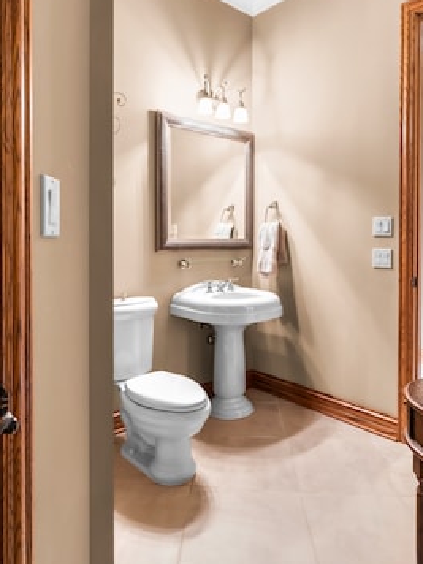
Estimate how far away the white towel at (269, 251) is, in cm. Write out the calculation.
Endpoints: (270, 221), (266, 275)
True size ≈ 35.6 cm
Size in the image = √((270 - 266)² + (275 - 221)²) = 54 px
Focal length ≈ 420 px
Depth = focal length · true size / size in the image = 420 · 35.6 / 54 = 276.9 cm
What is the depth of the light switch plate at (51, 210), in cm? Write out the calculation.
Endpoints: (50, 175), (50, 238)
True size ≈ 11.5 cm
Size in the image = 238 - 175 = 63 px
Depth = focal length · true size / size in the image = 420 · 11.5 / 63 = 76.7 cm
